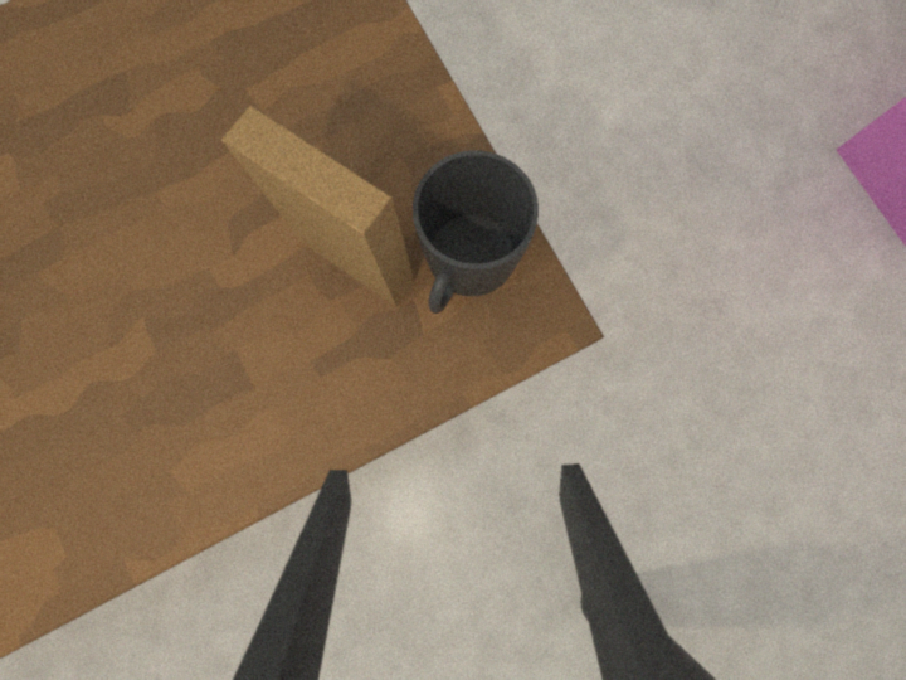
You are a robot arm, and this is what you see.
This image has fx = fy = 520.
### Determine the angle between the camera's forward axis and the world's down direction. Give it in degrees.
roughly 10 degrees

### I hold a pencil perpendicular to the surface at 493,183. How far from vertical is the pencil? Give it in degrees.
roughly 87 degrees

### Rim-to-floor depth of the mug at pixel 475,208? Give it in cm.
roughly 9.7 centimetres

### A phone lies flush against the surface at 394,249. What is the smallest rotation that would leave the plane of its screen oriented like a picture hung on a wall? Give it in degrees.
roughly 0 degrees

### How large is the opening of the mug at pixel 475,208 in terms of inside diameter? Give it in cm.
roughly 8.7 centimetres

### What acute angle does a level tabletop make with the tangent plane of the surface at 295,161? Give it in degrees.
roughly 0 degrees

